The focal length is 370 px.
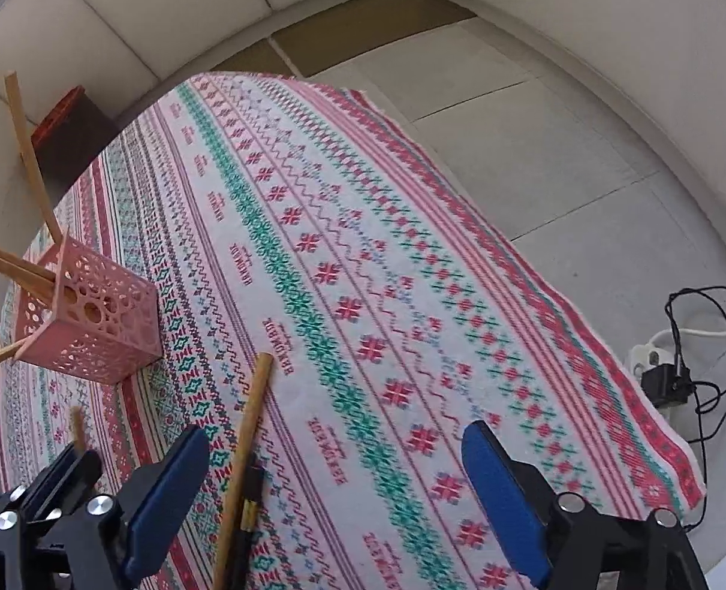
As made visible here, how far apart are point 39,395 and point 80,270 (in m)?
0.23

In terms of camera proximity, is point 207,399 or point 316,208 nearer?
point 207,399

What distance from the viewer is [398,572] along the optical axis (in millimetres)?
150

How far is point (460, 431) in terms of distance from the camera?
0.17m

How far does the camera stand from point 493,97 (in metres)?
0.59

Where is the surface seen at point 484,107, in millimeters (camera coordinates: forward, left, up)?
(589, -225, 345)

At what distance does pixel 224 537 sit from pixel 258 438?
69 mm

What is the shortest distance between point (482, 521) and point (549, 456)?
1.82 inches

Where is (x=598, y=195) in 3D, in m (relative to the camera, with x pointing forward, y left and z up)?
(0.470, -0.362, 0.161)

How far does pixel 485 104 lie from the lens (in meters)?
0.59

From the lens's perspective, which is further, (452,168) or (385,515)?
(452,168)

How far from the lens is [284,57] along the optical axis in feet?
2.80

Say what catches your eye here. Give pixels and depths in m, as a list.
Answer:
- tablecloth [403,296]: 0.209 m

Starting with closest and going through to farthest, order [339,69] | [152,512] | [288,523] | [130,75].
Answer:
[152,512] → [288,523] → [339,69] → [130,75]

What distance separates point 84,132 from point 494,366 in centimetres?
103.5

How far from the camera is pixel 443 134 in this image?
0.59 m

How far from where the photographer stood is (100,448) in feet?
0.76

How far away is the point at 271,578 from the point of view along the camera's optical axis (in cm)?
16.2
